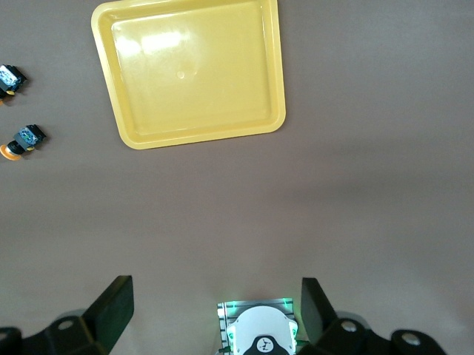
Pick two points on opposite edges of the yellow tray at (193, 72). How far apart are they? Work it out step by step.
Real span ~ 33.1 cm
Opposite edges: (105, 76), (281, 62)
Span in pixels = sqrt((281 - 105)**2 + (76 - 62)**2) = 177 px
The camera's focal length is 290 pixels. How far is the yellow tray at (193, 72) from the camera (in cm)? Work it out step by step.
Distance from the camera = focal length * real span / span in pixels = 290 * 33.1 / 177 = 54.2 cm
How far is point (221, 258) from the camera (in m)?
0.69
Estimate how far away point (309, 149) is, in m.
0.61
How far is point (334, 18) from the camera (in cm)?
53.3
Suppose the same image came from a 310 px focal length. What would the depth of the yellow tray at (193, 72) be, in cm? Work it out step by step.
Distance from the camera = focal length * real span / span in pixels = 310 * 33.1 / 177 = 58.0 cm
